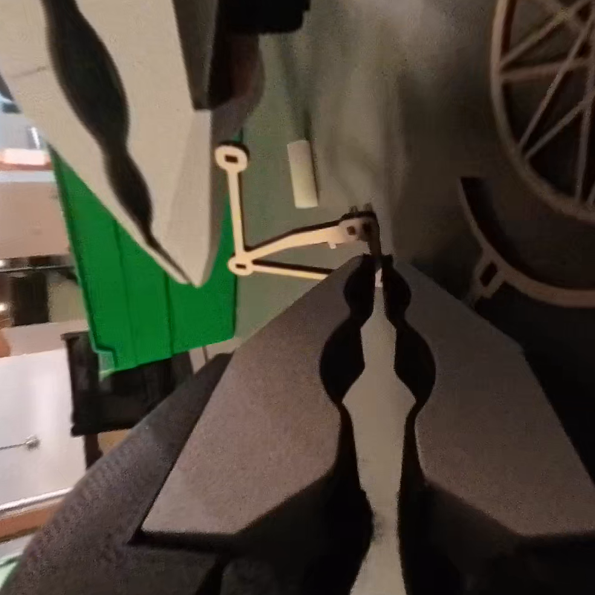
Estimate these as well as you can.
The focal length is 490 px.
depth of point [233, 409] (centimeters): 8.6
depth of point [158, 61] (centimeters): 11.8
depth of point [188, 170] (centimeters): 13.4
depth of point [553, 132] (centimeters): 8.9
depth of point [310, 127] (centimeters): 21.0
